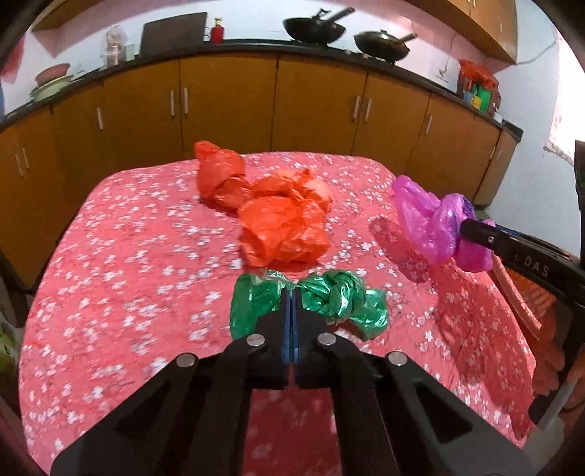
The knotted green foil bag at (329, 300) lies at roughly 5.3 inches from the camera.
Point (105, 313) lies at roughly 5.2 inches from the camera.
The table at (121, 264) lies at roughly 6.8 inches from the camera.
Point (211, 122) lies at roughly 30.5 inches from the camera.
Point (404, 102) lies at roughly 32.3 inches from the camera.
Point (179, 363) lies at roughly 2.4 inches from the camera.
